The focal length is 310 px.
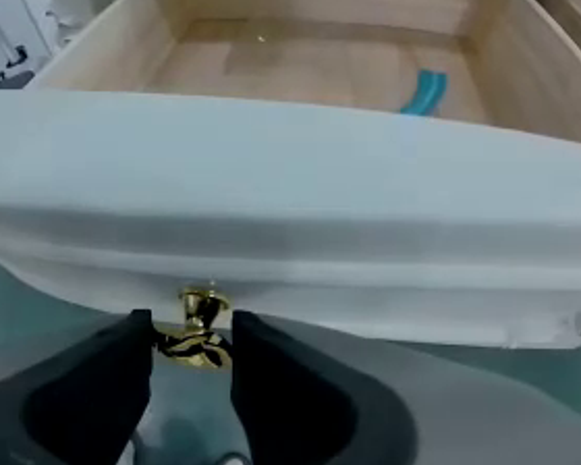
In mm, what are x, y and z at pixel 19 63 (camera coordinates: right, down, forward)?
(-526, -325, 404)

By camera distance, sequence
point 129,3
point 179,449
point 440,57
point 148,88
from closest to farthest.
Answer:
point 129,3, point 148,88, point 440,57, point 179,449

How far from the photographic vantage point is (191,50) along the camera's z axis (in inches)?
10.03

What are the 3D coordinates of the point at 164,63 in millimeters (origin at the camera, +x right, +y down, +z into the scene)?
(-110, -156, 244)

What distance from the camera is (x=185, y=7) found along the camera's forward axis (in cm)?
25.8

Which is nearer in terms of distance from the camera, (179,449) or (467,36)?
(467,36)

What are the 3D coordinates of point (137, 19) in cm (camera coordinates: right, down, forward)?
(-11.4, -16.9, 19.1)

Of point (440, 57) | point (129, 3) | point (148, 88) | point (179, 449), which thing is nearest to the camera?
point (129, 3)

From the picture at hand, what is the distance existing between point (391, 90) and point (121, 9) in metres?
0.222

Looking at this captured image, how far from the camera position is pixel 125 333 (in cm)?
8.7

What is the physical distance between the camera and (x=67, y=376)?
0.062m

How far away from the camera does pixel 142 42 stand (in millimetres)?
205

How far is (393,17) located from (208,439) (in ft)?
2.470

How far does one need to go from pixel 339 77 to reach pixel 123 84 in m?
0.177

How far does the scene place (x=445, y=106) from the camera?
23.8 cm

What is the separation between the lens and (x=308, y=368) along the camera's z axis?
82mm

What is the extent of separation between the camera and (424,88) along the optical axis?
242 mm

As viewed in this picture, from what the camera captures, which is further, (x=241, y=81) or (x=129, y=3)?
(x=241, y=81)

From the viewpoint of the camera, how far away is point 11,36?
54.6cm

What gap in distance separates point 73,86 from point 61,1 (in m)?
0.195

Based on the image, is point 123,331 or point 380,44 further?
point 380,44

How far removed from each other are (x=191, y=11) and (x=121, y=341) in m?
0.328

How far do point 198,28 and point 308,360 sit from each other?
12.62 inches
